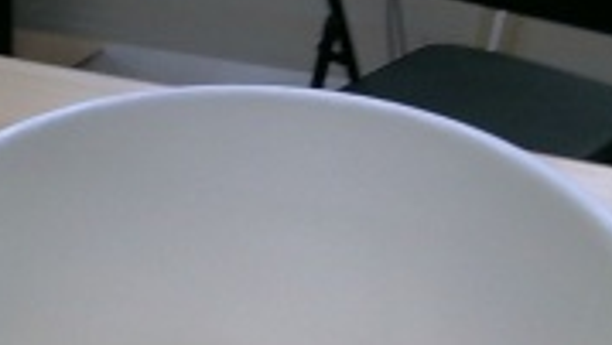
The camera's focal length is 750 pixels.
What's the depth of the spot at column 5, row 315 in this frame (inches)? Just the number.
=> 3.2
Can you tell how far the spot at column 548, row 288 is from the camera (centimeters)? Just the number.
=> 8.0
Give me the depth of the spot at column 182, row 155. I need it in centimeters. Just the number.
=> 9.1
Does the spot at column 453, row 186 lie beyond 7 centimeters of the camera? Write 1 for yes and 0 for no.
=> 1
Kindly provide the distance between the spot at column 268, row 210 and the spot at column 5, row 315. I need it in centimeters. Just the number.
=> 3.4
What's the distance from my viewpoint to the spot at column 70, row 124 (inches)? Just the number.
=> 3.3
